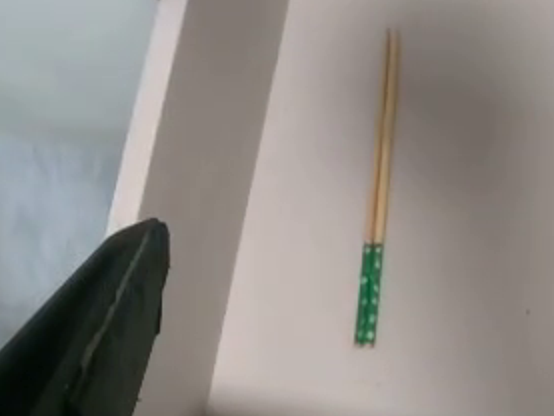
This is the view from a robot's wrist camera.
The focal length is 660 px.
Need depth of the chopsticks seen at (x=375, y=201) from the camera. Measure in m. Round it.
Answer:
Depth: 0.47m.
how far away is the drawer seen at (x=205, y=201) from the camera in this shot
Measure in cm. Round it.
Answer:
Close to 44cm.
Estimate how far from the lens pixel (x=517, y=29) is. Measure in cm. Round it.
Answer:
Looks like 44cm.
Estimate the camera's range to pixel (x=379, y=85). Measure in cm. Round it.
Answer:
Depth: 48cm.
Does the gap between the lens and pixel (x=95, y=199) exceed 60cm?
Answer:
yep
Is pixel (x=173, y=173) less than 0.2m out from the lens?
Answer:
nope
